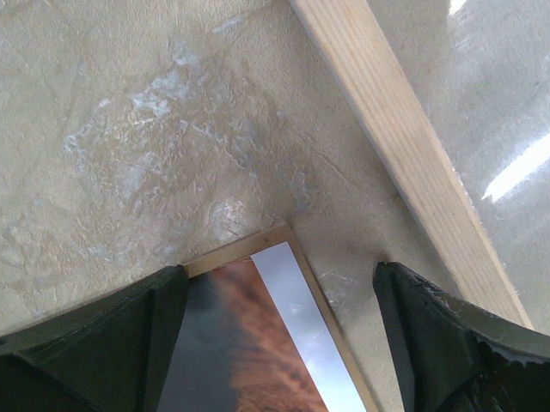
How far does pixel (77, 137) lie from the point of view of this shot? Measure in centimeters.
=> 14.2 cm, roughly.
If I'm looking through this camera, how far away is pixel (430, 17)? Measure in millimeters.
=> It's roughly 117 mm from the lens.
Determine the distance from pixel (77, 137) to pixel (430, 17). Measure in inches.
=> Approximately 5.2 in.
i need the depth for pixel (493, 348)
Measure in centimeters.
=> About 6.4 cm from the camera.
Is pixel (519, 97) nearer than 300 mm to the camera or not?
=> Yes
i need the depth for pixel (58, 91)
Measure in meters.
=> 0.137 m.
